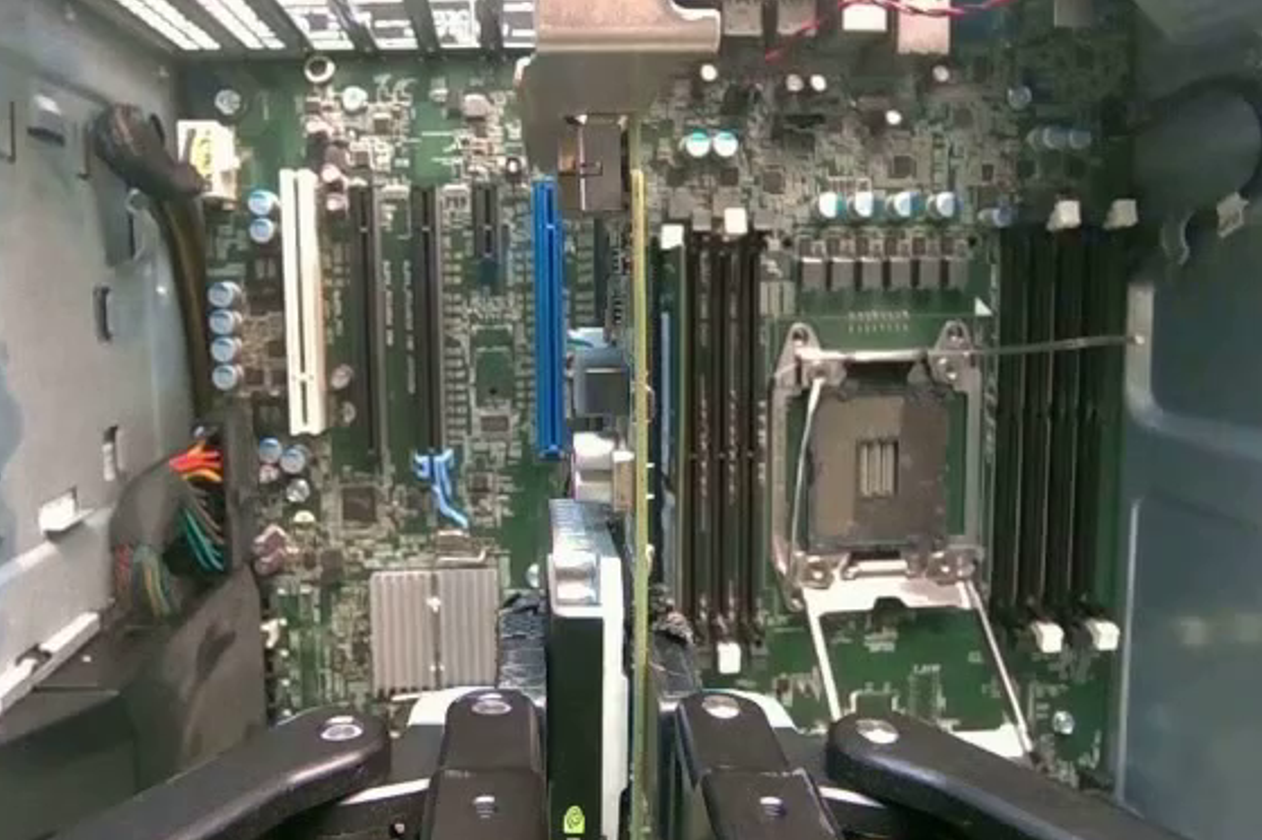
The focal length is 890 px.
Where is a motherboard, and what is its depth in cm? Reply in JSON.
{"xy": [434, 380], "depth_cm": 29.9}
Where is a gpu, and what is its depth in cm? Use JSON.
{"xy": [592, 671], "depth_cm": 12.3}
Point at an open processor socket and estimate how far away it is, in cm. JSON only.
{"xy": [879, 468], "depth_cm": 31.6}
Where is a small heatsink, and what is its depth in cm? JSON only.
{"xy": [434, 626], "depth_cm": 31.0}
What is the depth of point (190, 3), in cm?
23.5
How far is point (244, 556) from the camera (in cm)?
29.2
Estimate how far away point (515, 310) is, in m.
0.31
